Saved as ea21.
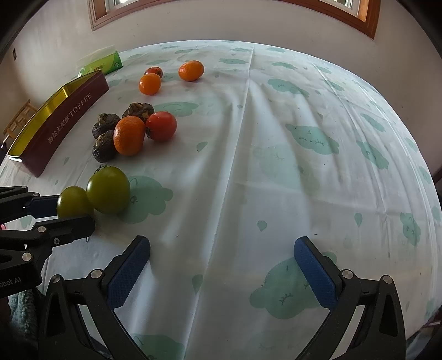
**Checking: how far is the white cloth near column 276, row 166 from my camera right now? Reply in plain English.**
It's about 5.7 inches away.

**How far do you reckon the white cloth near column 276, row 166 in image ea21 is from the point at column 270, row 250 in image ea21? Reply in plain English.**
About 2.9 inches apart.

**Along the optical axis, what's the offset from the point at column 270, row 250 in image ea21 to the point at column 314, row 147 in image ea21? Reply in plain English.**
2.0 inches farther.

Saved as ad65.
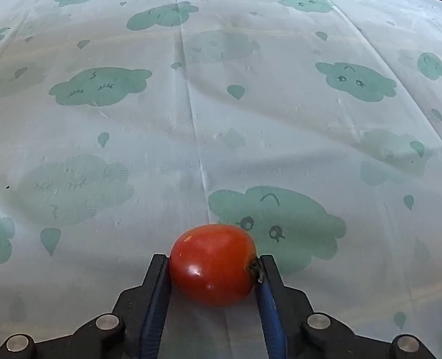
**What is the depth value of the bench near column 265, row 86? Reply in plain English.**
Approximately 7.6 inches.

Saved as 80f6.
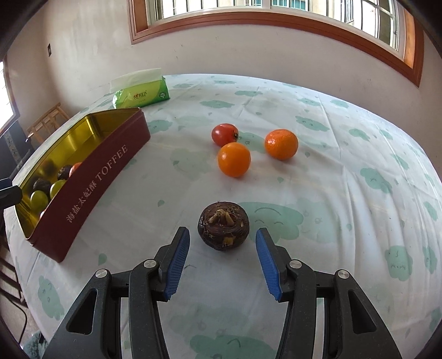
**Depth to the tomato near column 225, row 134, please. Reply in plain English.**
About 7.8 inches.

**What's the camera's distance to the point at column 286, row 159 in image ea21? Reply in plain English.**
Approximately 5.9 inches.

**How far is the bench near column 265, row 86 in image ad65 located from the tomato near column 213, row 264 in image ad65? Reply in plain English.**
5.2 inches or so.

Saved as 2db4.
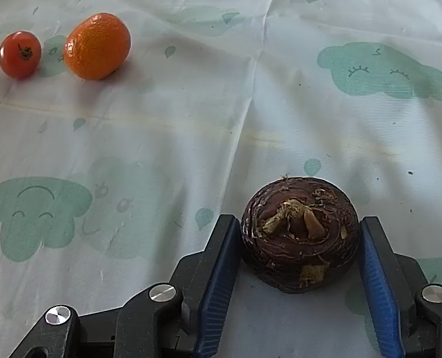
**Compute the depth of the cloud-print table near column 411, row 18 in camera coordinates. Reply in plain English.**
7.5 inches.

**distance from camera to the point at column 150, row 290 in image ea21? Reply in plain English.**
Roughly 3.7 inches from the viewpoint.

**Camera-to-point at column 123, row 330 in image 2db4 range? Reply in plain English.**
It's about 2.8 inches away.

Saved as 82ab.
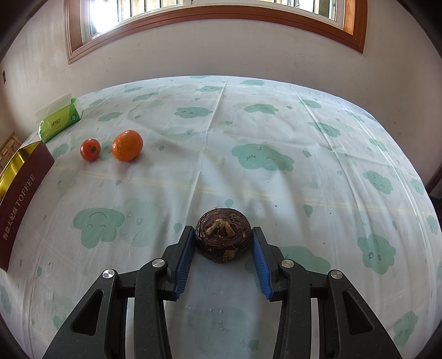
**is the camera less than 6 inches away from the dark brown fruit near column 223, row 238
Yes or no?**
yes

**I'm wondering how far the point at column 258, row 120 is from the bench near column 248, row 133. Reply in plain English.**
Close to 1.8 inches.

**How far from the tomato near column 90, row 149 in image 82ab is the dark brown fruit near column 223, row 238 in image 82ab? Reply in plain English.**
I get 8.1 inches.

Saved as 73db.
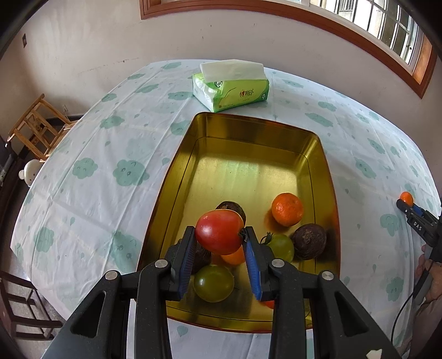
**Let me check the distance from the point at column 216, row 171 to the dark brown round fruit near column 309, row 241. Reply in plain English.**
Roughly 5.6 inches.

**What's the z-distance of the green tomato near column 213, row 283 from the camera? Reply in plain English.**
5.0 inches from the camera.

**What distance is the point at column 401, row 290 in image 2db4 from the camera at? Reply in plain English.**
The camera is 3.0 inches from the point at column 401, row 290 in image 2db4.

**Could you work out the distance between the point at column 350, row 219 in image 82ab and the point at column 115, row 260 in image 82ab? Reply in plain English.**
Straight line: 8.6 inches.

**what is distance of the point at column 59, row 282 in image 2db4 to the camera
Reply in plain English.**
5.2 inches or so.

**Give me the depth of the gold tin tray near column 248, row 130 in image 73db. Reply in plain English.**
I'd estimate 9.0 inches.

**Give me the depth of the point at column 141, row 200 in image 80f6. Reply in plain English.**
Somewhere near 6.5 inches.

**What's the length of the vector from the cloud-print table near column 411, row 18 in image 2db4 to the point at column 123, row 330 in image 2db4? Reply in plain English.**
It's about 9.1 inches.

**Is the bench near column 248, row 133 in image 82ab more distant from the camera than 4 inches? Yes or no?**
yes

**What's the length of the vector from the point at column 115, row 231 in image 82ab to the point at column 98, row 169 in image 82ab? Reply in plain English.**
Somewhere around 4.0 inches.

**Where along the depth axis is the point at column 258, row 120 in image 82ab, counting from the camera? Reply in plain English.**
Approximately 9.6 inches.

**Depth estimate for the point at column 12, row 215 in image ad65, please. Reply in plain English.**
I'd say 5.3 inches.

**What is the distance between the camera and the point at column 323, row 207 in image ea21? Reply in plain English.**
The depth is 4.9 inches.

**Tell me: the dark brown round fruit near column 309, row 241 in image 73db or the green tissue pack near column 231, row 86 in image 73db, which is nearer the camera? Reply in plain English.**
the dark brown round fruit

